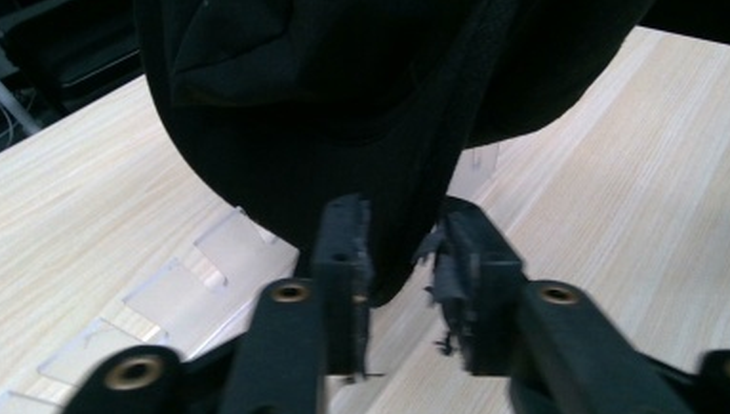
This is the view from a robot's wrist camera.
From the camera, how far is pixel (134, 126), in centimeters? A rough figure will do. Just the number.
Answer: 39
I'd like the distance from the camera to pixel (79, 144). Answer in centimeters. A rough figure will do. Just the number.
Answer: 38
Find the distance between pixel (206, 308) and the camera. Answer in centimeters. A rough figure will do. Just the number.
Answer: 23
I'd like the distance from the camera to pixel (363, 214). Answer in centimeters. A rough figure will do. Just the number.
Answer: 11
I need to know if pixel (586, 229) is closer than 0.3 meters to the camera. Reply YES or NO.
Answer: YES
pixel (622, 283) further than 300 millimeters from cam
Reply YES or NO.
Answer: NO
